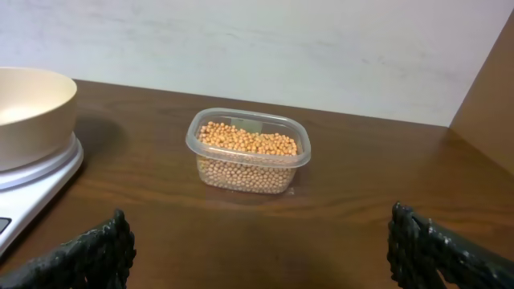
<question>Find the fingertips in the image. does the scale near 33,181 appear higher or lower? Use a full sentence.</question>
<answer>The scale near 33,181 is higher in the image.</answer>
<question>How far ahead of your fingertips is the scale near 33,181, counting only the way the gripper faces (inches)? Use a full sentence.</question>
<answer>The gripper's remaining advance to be level with the scale near 33,181 is 6.5in.</answer>
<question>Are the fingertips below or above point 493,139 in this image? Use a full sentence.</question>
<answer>The fingertips appear below point 493,139 in the image.</answer>
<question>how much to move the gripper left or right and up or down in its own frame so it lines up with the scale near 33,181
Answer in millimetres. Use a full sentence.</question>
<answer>To line the gripper up with the scale near 33,181 in its own frame, it should move 244mm to the left and 85mm down.</answer>
